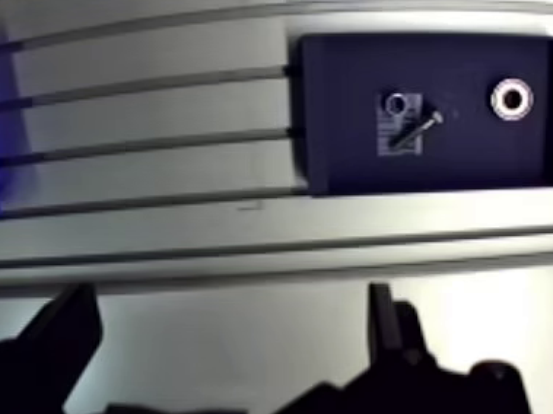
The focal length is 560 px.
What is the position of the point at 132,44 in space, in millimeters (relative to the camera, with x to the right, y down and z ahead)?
(-117, -130, 427)

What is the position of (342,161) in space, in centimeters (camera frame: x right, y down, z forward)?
(5.3, -3.7, 44.8)

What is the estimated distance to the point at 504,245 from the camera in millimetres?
477

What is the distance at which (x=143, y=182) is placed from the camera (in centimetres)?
46.7

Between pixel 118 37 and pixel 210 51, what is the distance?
0.077m

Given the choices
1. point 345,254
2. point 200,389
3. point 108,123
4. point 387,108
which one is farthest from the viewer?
point 200,389

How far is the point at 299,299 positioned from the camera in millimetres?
494

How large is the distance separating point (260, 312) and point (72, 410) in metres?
0.248

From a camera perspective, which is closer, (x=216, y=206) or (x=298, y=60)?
(x=298, y=60)

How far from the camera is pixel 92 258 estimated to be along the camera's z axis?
498 mm

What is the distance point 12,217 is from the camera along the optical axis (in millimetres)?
484

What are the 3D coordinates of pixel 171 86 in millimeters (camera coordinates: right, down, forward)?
(-86, -97, 442)

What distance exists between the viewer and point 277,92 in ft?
1.433

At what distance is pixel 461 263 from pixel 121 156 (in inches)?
12.27

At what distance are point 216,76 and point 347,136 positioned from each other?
11.6 cm

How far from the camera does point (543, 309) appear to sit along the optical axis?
487mm

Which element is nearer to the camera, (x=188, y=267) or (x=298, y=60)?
(x=298, y=60)

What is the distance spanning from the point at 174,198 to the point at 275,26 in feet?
0.550

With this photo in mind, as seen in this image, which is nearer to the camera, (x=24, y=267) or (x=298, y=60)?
(x=298, y=60)

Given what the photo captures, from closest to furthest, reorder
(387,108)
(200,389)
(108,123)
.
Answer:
(387,108)
(108,123)
(200,389)

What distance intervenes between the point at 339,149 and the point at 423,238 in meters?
0.115

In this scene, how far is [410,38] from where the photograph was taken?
1.355 feet

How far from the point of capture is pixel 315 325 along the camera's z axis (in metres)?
0.503
